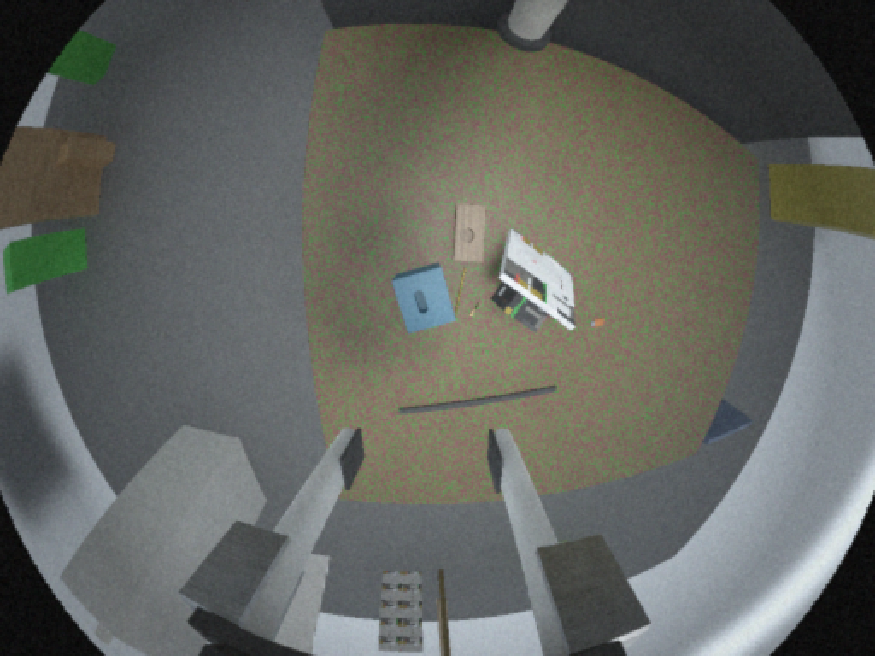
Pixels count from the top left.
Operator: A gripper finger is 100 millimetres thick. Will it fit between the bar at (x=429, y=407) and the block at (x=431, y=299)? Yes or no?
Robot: Yes
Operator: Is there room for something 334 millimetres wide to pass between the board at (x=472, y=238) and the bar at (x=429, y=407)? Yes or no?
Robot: No
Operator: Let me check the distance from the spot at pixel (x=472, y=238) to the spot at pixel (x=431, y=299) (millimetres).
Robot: 114 millimetres
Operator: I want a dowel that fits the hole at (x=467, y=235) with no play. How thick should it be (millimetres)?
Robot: 20 millimetres
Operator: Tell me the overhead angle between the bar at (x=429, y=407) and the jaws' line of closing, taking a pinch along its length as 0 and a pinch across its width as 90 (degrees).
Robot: 5°
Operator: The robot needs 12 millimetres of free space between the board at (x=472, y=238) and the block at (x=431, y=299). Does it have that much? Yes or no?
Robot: Yes
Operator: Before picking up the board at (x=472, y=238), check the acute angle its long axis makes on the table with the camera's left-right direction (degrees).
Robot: 87°
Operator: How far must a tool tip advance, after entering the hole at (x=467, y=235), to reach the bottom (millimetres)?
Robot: 14 millimetres
